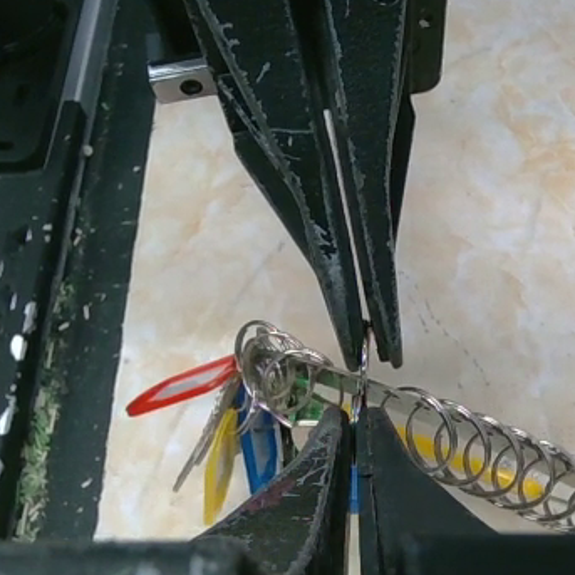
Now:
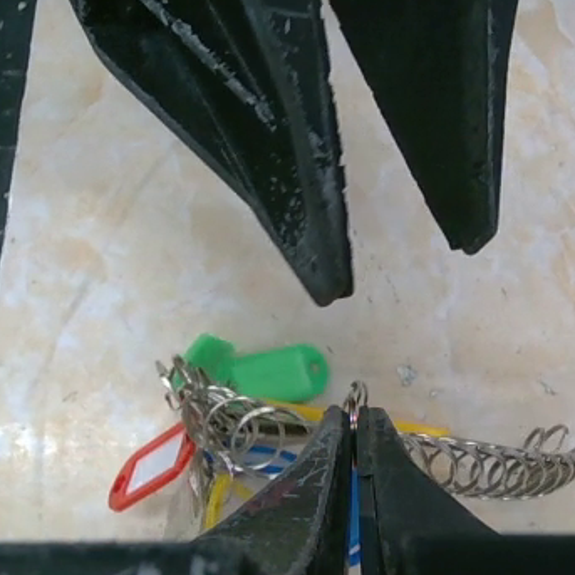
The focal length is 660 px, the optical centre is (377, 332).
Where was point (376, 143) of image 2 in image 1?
[451, 237]
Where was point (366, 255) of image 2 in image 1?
[450, 342]
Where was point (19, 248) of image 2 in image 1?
[132, 368]
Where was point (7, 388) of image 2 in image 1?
[121, 495]
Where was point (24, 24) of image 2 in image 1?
[137, 182]
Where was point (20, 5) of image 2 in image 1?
[135, 168]
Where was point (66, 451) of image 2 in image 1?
hidden
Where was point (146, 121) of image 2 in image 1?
[239, 245]
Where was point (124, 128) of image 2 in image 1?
[220, 253]
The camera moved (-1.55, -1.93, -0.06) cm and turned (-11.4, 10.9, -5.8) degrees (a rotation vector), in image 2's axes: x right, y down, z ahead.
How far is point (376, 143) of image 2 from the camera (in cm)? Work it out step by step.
Same point in image 1: (451, 237)
Lens distortion: small
Corrected for the turn = (451, 237) rotated by (11.4, -10.9, 5.8) degrees = (342, 100)
Disparity in y = 100 - 143 = -43 px
Pixels from centre = 100 - 332 = -232 px
Depth = (focal length * move down - pixels from centre * move ahead) / disparity = (660 * (-1.93) - (-232) * (-0.06)) / (-43) = (-1273.8 - 13.92) / (-43) = -1287.72 / (-43) = 29.9 cm
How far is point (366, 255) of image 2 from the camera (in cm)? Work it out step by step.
Same point in image 1: (450, 342)
Lens distortion: small
Corrected for the turn = (450, 342) rotated by (11.4, -10.9, 5.8) degrees = (329, 210)
Disparity in y = 210 - 255 = -45 px
Pixels from centre = 210 - 332 = -122 px
Depth = (focal length * move down - pixels from centre * move ahead) / disparity = (660 * (-1.93) - (-122) * (-0.06)) / (-45) = (-1273.8 - 7.32) / (-45) = -1281.12 / (-45) = 28.5 cm
